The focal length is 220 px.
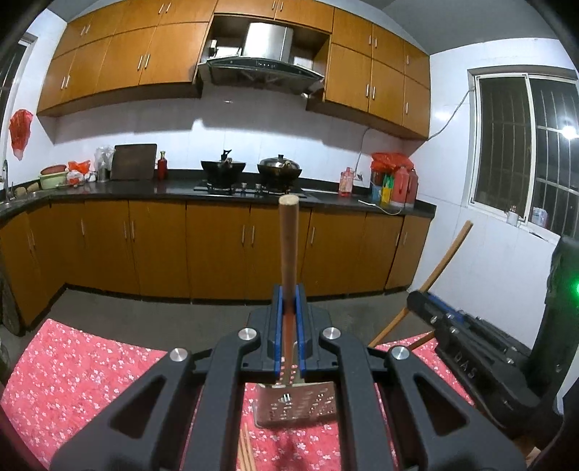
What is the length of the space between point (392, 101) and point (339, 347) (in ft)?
6.627

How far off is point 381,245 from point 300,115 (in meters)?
1.275

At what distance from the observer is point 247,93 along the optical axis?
1.539 m

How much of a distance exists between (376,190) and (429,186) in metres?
0.524

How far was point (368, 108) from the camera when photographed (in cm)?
145.6

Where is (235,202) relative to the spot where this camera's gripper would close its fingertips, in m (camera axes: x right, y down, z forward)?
(-0.310, -0.232, 1.123)

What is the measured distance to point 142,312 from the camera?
1193 mm

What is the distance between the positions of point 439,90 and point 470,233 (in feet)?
4.538

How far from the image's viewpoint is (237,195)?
1.286 metres

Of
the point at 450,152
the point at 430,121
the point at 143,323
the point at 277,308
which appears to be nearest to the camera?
the point at 277,308

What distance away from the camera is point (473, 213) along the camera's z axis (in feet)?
4.202

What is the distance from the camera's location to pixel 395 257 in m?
1.720

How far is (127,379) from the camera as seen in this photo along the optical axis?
246 mm

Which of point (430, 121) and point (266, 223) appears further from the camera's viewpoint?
point (430, 121)

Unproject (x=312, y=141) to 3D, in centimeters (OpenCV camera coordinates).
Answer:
(20.7, -82.5, 180.6)

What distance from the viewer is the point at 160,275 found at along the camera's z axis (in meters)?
1.274

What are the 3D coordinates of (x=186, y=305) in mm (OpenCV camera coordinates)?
(-710, 479, 1387)

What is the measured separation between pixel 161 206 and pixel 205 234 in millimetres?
318

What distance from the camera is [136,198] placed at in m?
1.080

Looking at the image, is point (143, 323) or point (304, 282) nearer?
point (143, 323)

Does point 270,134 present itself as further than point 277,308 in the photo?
Yes

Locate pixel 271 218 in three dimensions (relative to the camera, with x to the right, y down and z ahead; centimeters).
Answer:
(-10.6, -10.8, 134.4)

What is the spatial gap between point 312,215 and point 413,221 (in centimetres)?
92.5

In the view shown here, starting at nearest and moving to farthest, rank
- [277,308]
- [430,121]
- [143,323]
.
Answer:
[277,308]
[143,323]
[430,121]

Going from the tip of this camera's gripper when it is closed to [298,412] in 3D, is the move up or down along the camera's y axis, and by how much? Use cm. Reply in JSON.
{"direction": "down", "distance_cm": 20.4}

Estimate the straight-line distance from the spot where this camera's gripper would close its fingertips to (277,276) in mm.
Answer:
1387

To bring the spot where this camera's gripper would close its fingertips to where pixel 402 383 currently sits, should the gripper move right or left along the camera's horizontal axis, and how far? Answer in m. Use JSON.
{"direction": "right", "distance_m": 0.036}
